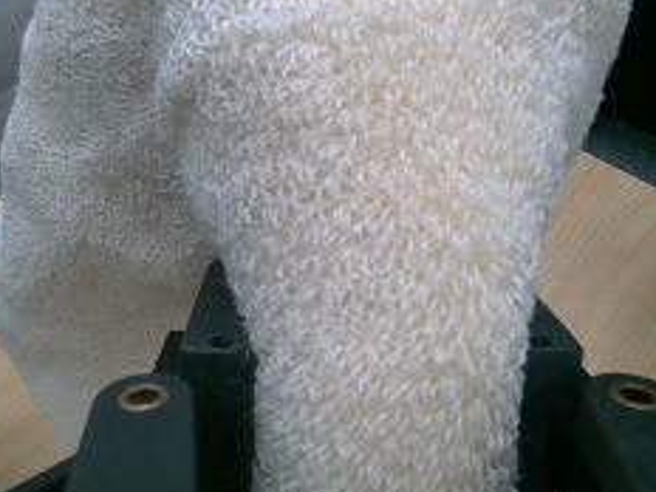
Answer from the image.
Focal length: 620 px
Input: Where in the image can you see the cloth?
Output: (x=357, y=207)
Input: Distance of pixel (x=414, y=131) from camera < 3.1 cm? True or false?
Output: False
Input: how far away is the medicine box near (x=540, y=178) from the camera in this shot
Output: Not in frame
Input: Range to pixel (x=482, y=417)?
Output: Around 7.3 cm
